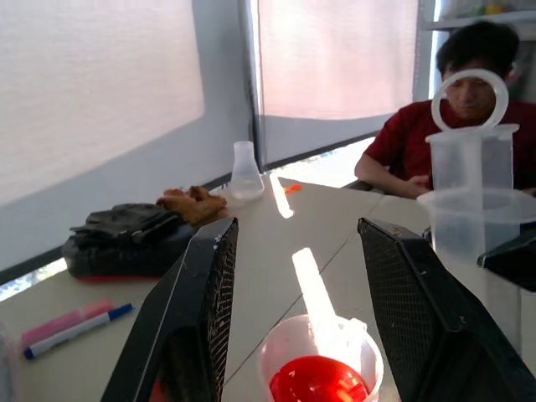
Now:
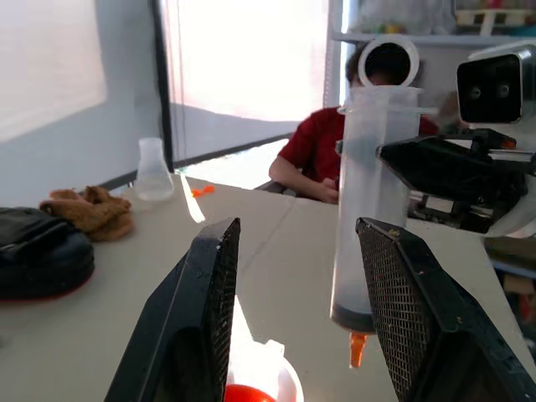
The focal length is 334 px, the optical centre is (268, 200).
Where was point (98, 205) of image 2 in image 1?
[200, 202]
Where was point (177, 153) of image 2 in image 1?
[266, 156]
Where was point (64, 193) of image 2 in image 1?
[174, 192]
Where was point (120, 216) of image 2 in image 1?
[219, 211]
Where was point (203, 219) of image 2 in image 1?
[291, 215]
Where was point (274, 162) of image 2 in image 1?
[360, 161]
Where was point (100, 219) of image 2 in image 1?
[201, 214]
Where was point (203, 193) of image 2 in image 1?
[290, 192]
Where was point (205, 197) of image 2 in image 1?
[292, 195]
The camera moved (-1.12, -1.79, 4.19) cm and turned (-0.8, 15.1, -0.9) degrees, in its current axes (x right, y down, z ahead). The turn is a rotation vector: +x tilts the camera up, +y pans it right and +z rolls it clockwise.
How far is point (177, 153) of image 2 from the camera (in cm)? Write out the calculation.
In image 1: (266, 156)
Lens distortion: small
Without the rotation = (266, 156) rotated by (0.8, -15.1, 0.9) degrees = (176, 149)
Disparity in y = 149 − 153 = -4 px, too small to triangulate
Depth ≈ 124.2 cm
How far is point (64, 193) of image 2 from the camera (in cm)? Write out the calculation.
In image 1: (174, 192)
Lens distortion: small
Without the rotation = (174, 192) rotated by (0.8, -15.1, 0.9) degrees = (69, 184)
Disparity in y = 184 − 193 = -9 px, too small to triangulate
Depth ≈ 59.0 cm
